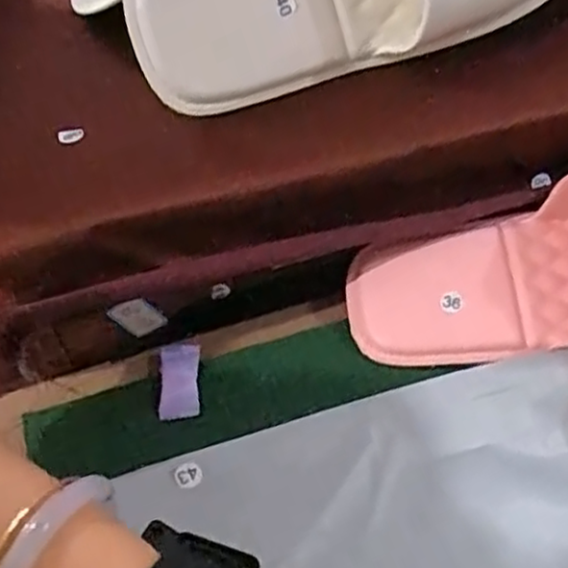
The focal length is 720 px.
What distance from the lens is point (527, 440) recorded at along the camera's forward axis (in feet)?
1.186

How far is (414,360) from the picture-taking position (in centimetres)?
40.1

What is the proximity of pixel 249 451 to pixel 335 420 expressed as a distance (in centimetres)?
4.7

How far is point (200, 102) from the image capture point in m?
0.378

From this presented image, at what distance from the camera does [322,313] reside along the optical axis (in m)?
0.437

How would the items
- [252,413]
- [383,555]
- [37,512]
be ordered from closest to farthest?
[37,512], [383,555], [252,413]

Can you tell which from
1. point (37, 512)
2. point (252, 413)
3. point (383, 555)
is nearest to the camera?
point (37, 512)

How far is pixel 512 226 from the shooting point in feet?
1.377

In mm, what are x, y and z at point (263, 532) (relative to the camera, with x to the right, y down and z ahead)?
(-10, 122, 350)

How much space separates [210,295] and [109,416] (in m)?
0.088

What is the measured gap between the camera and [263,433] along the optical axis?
1.223 ft

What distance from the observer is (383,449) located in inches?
14.28

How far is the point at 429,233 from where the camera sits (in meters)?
0.413

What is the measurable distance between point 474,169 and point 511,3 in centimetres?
9.5

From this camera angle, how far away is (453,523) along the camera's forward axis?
0.343 meters

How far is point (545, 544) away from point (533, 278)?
149 millimetres

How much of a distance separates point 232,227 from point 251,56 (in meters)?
0.091

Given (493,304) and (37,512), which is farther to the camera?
(493,304)

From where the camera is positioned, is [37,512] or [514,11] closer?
[37,512]

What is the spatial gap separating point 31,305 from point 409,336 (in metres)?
0.201

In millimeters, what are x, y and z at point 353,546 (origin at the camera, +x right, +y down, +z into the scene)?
(34, 126, 344)

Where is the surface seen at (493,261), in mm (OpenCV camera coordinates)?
(120, -12, 412)

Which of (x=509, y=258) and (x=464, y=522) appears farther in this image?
(x=509, y=258)
